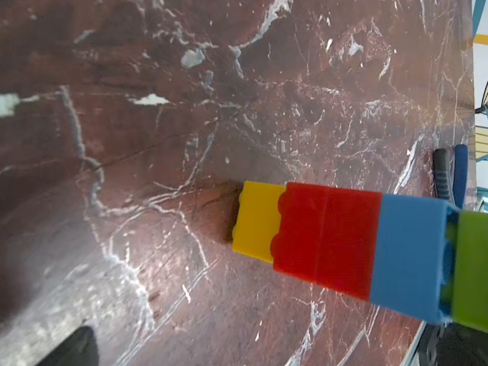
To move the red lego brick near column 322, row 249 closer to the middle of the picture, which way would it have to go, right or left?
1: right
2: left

2

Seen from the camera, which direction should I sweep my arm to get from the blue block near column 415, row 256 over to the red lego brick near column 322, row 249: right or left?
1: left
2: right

1

